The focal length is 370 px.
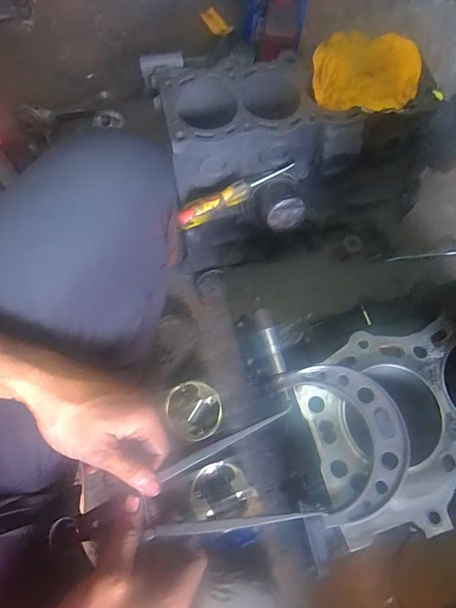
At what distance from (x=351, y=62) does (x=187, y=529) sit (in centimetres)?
62.1

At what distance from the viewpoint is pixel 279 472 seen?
0.624 m

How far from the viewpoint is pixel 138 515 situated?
0.298 meters

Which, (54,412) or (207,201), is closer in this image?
(54,412)

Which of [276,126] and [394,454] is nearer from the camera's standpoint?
[394,454]

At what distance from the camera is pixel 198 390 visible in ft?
1.958

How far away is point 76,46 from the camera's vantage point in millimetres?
894

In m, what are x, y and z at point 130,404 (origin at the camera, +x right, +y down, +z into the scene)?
(-0.078, 0.080, 0.295)

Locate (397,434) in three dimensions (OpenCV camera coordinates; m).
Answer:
(0.153, 0.118, 0.334)

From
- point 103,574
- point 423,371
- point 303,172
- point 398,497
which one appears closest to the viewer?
point 103,574

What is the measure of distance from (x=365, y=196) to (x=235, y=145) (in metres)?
0.286

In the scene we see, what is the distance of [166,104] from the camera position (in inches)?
20.20

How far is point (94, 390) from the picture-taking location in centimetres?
28.6

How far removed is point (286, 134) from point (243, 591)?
25.40 inches

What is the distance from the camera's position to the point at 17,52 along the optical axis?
0.861m

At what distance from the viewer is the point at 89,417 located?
27.3 centimetres

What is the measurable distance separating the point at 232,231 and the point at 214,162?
14.4 cm

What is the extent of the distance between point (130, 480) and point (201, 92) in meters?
0.500

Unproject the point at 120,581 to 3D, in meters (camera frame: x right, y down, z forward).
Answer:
(-0.076, 0.195, 0.261)

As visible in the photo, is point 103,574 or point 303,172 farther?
point 303,172

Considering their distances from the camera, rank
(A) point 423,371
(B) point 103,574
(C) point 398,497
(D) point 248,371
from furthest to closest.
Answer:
(D) point 248,371
(A) point 423,371
(C) point 398,497
(B) point 103,574

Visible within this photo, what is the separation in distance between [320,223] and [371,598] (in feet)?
2.039

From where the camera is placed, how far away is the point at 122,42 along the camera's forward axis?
0.904 meters
